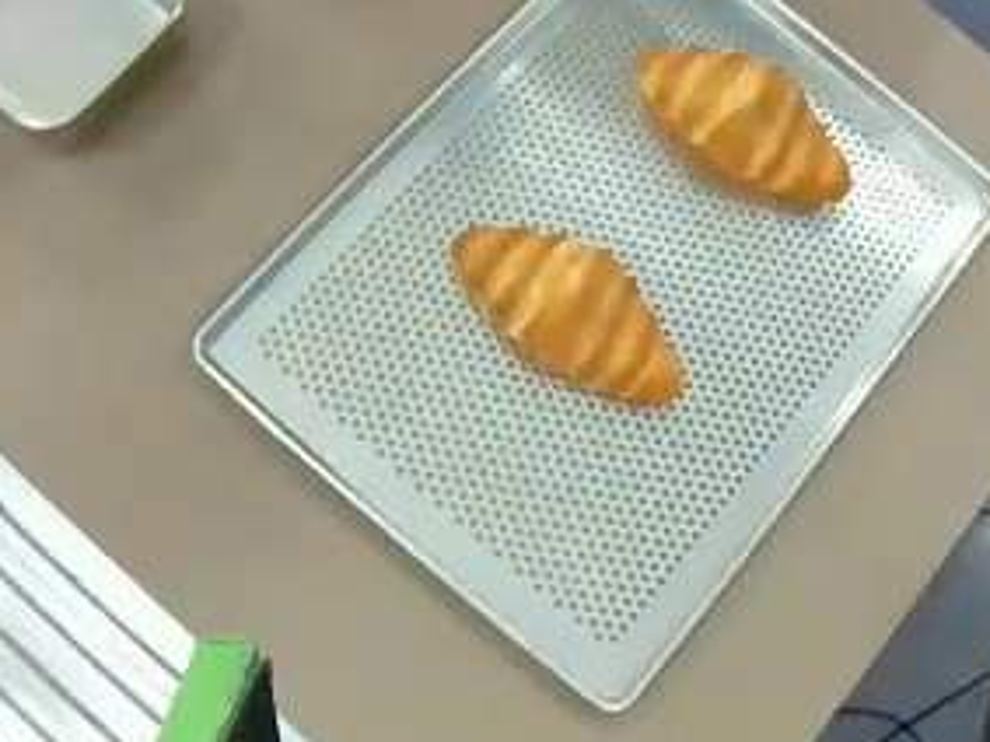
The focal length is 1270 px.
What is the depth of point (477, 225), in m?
0.722
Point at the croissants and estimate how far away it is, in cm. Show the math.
Position in the image: (561, 316)
Edge pixels: (454, 270), (677, 351)
Size in the image = sqrt((677 - 454)**2 + (351 - 270)**2) = 237 px
Physical size ~ 13.0 cm
Depth = focal length * physical size / size in the image = 1270 * 13.0 / 237 = 69.7 cm
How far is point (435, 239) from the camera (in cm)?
71.5
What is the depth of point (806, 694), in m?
0.679
